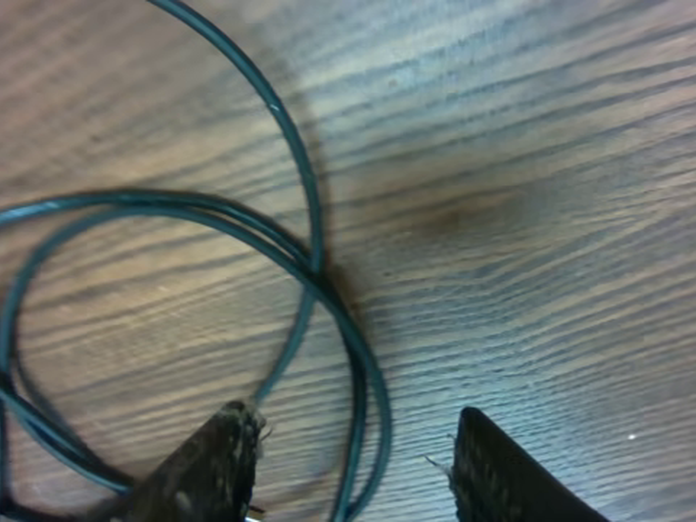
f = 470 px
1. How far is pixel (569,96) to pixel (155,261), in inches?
5.6 inches
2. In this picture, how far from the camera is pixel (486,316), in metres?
0.149 metres
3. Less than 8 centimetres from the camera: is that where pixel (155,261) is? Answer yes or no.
No
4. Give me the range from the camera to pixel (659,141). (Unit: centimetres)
13.0 centimetres
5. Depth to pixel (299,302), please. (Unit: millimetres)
159 millimetres
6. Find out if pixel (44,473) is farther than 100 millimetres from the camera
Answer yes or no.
Yes
